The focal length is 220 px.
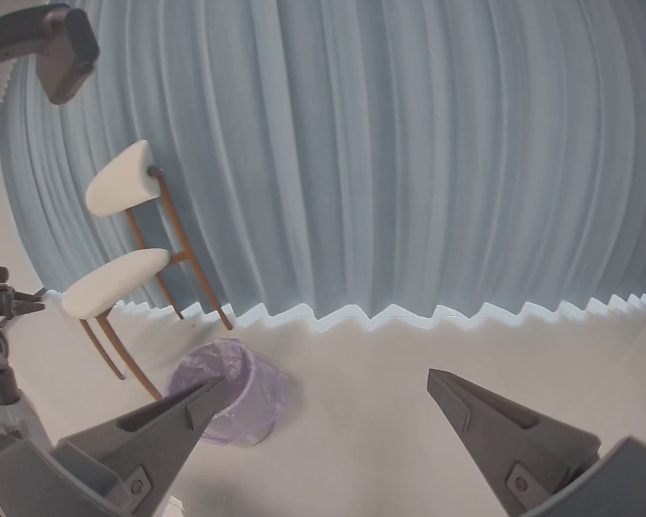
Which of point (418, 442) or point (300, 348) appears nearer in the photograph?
point (418, 442)

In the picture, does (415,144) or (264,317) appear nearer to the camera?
(415,144)

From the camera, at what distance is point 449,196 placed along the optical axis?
22.32 inches

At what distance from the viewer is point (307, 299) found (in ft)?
2.922

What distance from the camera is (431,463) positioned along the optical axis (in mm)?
346

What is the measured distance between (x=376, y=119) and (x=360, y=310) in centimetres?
69.3

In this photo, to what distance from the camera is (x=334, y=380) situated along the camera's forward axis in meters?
0.621

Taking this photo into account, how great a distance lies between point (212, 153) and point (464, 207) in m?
0.845

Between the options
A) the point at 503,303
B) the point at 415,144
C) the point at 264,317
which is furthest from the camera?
the point at 264,317

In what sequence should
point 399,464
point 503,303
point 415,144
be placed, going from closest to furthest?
point 399,464 → point 415,144 → point 503,303

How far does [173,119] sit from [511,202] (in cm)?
111.8

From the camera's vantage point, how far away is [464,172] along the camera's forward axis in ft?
1.771

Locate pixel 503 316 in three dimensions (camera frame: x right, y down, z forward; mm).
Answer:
(735, 226, 710)

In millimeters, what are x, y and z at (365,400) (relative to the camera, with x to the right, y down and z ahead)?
(121, 400, 537)

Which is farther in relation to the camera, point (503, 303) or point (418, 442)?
point (503, 303)

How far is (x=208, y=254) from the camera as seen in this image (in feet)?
2.735

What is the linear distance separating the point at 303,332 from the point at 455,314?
61.7cm

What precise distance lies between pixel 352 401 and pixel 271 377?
10.41 inches

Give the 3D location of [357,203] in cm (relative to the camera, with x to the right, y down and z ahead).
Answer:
(10.6, -17.1, 66.5)

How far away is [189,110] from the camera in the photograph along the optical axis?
1.932 ft

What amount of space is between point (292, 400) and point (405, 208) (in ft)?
2.246

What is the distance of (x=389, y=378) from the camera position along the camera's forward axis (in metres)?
0.590

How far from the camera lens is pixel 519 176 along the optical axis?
1.632 ft
